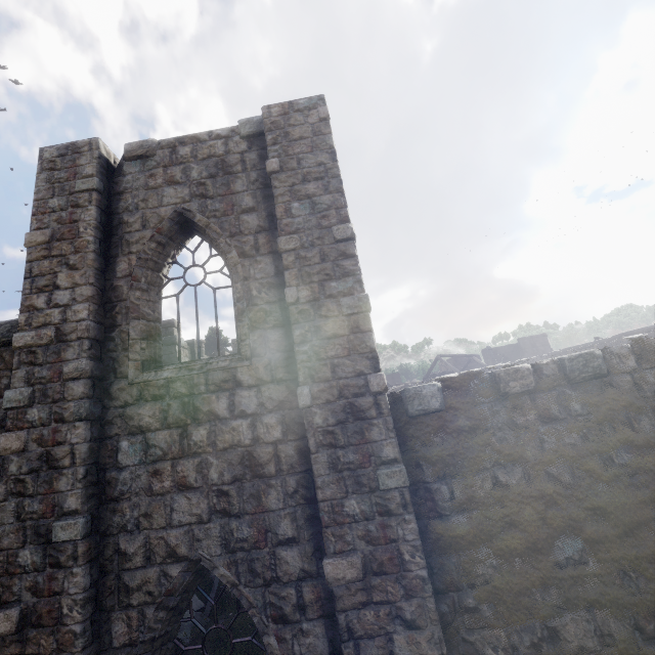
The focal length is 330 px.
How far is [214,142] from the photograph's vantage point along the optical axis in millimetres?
6852

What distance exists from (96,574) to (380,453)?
4.49m

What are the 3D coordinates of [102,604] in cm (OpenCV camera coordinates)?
(-323, 398, 471)

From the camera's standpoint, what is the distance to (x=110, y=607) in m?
4.69

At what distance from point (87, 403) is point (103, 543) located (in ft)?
6.91

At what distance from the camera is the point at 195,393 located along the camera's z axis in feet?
17.9

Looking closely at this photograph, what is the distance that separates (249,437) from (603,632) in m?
5.49

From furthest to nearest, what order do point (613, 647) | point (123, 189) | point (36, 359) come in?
point (123, 189)
point (36, 359)
point (613, 647)

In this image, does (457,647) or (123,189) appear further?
(123,189)

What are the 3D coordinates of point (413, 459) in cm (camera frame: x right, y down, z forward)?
(133, 202, 503)

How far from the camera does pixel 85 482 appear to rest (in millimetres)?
4898

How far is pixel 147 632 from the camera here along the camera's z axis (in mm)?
4582

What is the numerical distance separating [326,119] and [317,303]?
12.4 feet

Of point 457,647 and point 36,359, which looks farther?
point 36,359

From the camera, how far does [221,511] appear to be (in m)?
4.95

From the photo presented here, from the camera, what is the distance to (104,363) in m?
5.68

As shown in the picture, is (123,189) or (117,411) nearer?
(117,411)

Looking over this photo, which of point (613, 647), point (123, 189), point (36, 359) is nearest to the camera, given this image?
point (613, 647)

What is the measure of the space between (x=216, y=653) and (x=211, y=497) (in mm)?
4412

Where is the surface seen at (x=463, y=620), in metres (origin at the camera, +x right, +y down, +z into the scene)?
(1.84, 3.99, 4.45)

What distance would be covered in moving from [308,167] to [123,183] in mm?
3886

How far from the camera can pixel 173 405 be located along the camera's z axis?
5418 mm

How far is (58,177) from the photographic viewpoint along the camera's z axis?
6.48 m
